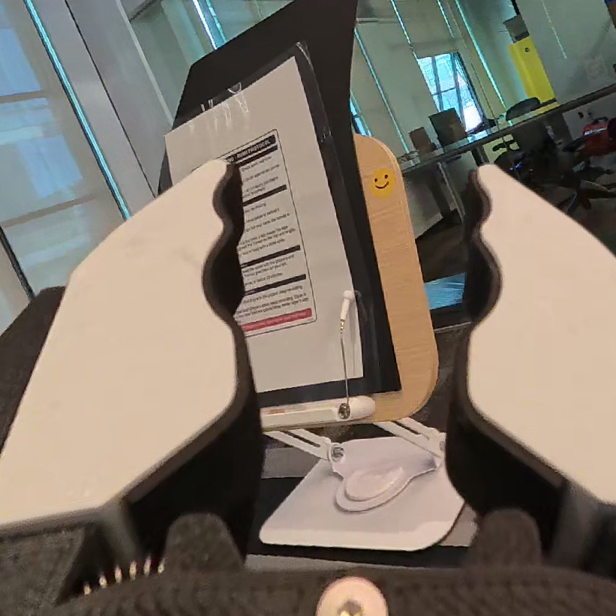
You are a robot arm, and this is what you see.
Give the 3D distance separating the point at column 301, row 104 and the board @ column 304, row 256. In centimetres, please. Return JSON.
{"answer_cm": 13.4}

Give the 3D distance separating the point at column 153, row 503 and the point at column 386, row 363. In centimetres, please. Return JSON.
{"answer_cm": 42.3}

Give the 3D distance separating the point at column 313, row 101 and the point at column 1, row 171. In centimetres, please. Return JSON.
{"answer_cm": 332.2}

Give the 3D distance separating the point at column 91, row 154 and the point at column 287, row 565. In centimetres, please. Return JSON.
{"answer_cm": 357.6}

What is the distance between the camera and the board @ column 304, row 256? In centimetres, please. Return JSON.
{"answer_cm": 53.7}

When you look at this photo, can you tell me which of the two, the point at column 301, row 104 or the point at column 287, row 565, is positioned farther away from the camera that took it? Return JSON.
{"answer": "point at column 287, row 565"}

